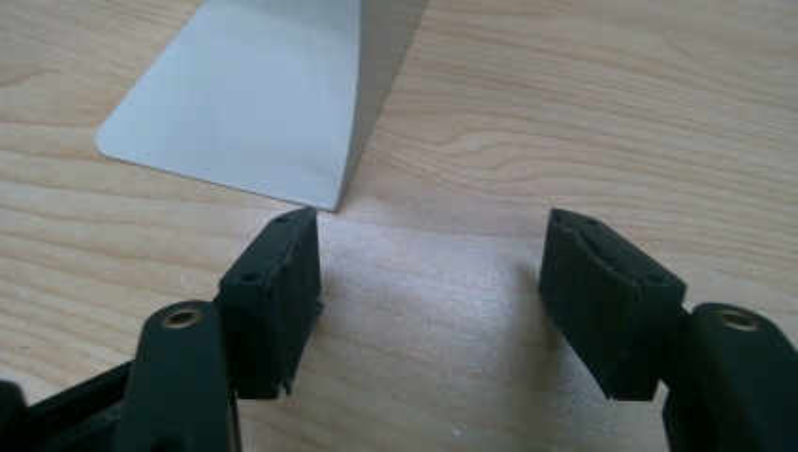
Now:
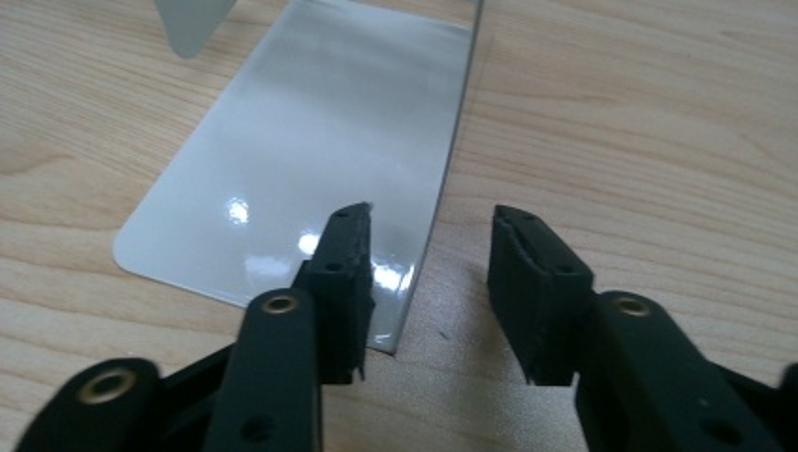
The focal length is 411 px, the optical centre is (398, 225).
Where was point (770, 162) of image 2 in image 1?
[688, 62]
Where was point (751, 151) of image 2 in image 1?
[672, 53]
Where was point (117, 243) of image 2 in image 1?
[98, 137]
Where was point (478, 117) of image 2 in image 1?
[424, 31]
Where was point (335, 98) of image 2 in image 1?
[295, 18]
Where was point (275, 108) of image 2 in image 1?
[240, 27]
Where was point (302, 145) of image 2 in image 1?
[263, 57]
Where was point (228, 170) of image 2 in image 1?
[197, 78]
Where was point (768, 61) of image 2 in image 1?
out of view
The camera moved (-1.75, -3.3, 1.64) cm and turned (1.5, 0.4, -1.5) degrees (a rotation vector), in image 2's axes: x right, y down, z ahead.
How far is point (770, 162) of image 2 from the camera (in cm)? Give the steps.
Same point in image 1: (688, 62)
Lens distortion: small
With the camera's turn undone = (688, 62) rotated by (-1.5, -0.4, 1.5) degrees = (685, 83)
Shift in x = 685 − 770 = -85 px
Pixels from centre = 685 − 398 = 287 px
Depth = (focal length × move right − pixels from centre × move ahead) ÷ shift = (411 × (-1.75) − 287 × 1.64) ÷ (-85) = (-719.25 − 470.68) ÷ (-85) = -1189.93 ÷ (-85) = 14.0 cm
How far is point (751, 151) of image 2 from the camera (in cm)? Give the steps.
Same point in image 1: (672, 53)
Lens distortion: small
With the camera's turn undone = (672, 53) rotated by (-1.5, -0.4, 1.5) degrees = (669, 73)
Shift in x = 669 − 751 = -82 px
Pixels from centre = 669 − 398 = 271 px
Depth = (focal length × move right − pixels from centre × move ahead) ÷ shift = (411 × (-1.75) − 271 × 1.64) ÷ (-82) = (-719.25 − 444.44) ÷ (-82) = -1163.69 ÷ (-82) = 14.2 cm
